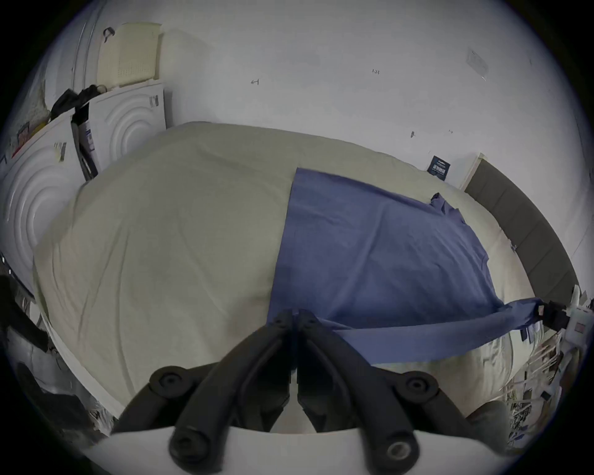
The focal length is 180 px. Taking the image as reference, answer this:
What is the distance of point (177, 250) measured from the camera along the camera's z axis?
0.23 meters

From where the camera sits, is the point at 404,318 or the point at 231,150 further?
the point at 231,150

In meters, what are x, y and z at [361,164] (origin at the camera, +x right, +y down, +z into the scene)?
(0.251, -0.287, 0.615)

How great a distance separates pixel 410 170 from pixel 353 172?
500mm

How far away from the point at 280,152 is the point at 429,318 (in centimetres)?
60.0

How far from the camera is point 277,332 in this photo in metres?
0.08

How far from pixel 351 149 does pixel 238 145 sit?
52.7 cm

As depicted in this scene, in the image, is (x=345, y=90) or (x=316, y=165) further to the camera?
(x=345, y=90)

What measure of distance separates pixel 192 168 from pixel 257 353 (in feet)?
1.61

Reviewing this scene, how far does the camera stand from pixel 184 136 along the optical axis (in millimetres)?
599

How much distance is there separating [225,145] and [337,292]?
0.60 metres

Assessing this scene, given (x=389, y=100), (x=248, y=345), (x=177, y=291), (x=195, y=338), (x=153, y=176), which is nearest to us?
(x=248, y=345)

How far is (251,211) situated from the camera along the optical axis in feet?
1.02

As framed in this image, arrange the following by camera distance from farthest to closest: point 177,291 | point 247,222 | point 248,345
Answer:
1. point 247,222
2. point 177,291
3. point 248,345

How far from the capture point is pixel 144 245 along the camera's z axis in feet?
0.73

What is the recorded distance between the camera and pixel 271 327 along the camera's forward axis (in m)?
0.09

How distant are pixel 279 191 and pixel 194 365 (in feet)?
1.13

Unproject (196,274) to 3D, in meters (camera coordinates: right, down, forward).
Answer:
(-0.139, 0.050, 0.213)

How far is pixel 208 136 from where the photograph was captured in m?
0.62

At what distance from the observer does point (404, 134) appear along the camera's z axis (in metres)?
0.82

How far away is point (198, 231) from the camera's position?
26.2 centimetres

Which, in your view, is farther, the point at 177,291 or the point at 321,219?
the point at 321,219

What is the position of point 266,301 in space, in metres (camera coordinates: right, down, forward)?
(-0.038, 0.079, 0.208)
